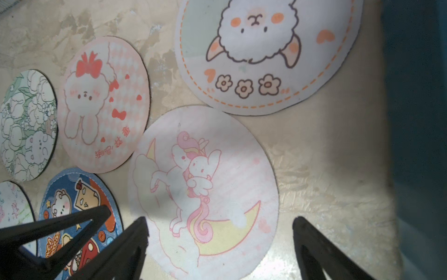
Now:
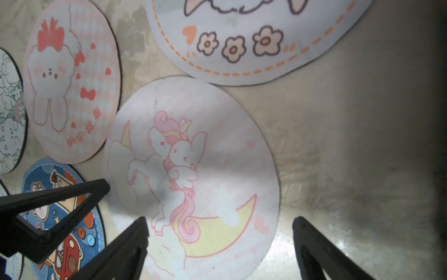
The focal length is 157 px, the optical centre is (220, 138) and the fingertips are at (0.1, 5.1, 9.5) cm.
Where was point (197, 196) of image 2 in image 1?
[211, 202]
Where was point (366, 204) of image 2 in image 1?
[343, 208]
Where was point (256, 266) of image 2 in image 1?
[260, 261]
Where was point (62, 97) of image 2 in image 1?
[95, 116]
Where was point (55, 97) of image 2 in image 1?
[87, 115]
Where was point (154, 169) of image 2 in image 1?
[174, 179]
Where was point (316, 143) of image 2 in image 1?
[306, 161]
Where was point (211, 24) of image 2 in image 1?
[226, 69]
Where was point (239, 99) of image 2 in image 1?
[247, 126]
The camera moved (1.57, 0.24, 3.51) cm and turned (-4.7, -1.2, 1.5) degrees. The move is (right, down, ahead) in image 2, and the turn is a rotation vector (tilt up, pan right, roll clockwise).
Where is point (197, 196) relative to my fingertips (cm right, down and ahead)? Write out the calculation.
In image 1: (211, 202)
Lens distortion: small
Corrected for the turn = (211, 202) rotated by (4.7, 1.2, -1.5) degrees = (216, 188)
Parallax in x = 216 − 197 = 19 px
Pixels from centre = 216 − 220 = -4 px
Depth = (focal length × move right − pixels from centre × move ahead) ÷ parallax = (157 × 1.57 − (-4) × 3.51) ÷ 19 = (246.49 − (-14.04)) ÷ 19 = 260.53 ÷ 19 = 13.7 cm
Right of the camera ≈ -2.1 cm
Down from the camera ≈ 4.7 cm
Offset = (right, down, depth) − fingertips = (-2.1, 4.7, 13.7) − (0.1, 5.1, 9.5) = (-2.2, -0.4, 4.2) cm
Between the fingers? no
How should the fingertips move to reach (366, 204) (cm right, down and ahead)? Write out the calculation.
In image 1: (343, 208)
Lens distortion: small
Corrected for the turn = (343, 208) rotated by (4.7, 1.2, -1.5) degrees = (346, 191)
Parallax in x = 346 − 366 = -20 px
Pixels from centre = 346 − 220 = 126 px
Depth = (focal length × move right − pixels from centre × move ahead) ÷ parallax = (157 × 1.57 − 126 × 3.51) ÷ (-20) = (246.49 − 442.26) ÷ (-20) = -195.77 ÷ (-20) = 9.8 cm
Right of the camera ≈ 9.1 cm
Down from the camera ≈ 3.8 cm
Offset = (right, down, depth) − fingertips = (9.1, 3.8, 9.8) − (0.1, 5.1, 9.5) = (9.0, -1.3, 0.3) cm
Between the fingers? no
